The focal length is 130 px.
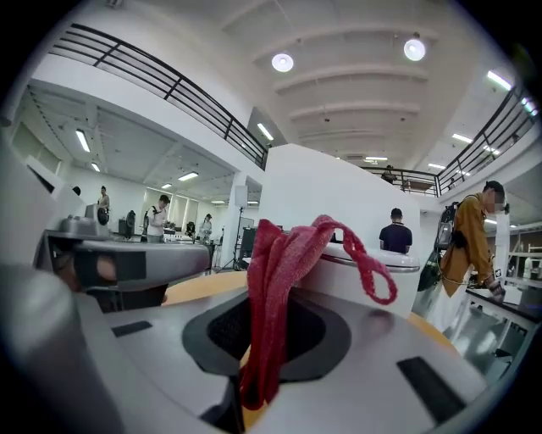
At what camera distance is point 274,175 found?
3.88 metres

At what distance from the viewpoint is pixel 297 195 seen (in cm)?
347.6

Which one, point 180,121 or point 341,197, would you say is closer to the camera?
point 180,121

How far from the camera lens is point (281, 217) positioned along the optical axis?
11.887ft

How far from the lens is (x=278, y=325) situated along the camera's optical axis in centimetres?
8.8

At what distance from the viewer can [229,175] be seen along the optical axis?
13.471ft

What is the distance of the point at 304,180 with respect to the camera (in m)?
3.42

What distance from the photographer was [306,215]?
330.6 centimetres

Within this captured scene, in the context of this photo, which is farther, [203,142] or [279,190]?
[279,190]

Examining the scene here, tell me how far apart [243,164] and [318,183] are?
206.9 centimetres

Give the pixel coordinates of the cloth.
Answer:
(272, 296)

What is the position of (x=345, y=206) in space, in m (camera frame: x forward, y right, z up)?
(2.873, 1.867, 0.394)

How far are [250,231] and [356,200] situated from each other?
265.9 cm

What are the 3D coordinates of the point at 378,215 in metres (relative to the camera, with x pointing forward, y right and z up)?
(2.483, 2.559, 0.158)

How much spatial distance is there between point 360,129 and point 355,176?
186.56 inches

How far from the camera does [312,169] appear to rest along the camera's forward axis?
3342mm

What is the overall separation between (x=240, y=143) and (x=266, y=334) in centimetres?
412.4
